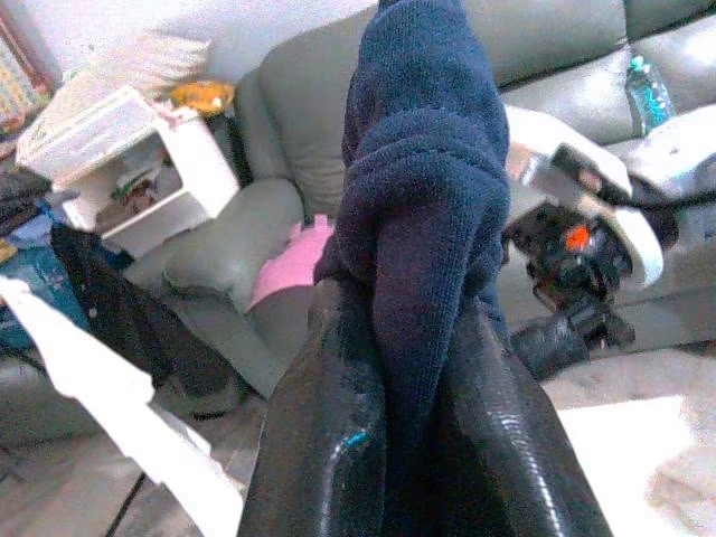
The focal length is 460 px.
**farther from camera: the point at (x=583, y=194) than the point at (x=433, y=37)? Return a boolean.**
true

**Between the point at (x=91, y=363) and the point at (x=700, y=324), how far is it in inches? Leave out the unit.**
48.6

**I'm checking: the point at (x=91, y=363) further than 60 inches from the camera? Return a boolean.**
false

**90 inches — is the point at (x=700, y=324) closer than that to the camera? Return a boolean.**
true

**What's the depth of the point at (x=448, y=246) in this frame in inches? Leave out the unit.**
2.5

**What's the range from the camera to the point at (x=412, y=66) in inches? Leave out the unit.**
3.5

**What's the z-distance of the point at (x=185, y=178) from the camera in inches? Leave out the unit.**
47.5

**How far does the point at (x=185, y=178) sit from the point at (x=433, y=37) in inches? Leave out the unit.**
48.4

